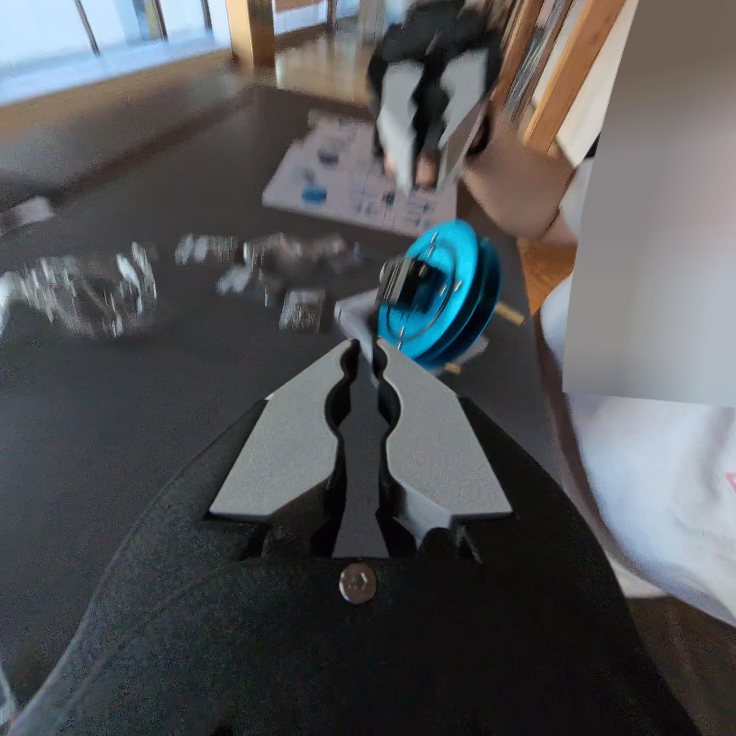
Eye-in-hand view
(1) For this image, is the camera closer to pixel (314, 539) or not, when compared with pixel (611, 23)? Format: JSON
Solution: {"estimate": true}
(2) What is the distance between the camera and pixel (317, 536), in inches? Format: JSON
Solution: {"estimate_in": 7.8}
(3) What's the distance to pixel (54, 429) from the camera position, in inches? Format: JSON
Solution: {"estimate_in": 8.4}
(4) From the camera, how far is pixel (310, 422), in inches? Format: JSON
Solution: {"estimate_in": 3.4}
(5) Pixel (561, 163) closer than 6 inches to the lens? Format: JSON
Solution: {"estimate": false}
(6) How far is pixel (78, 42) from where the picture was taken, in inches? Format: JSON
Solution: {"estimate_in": 121.7}
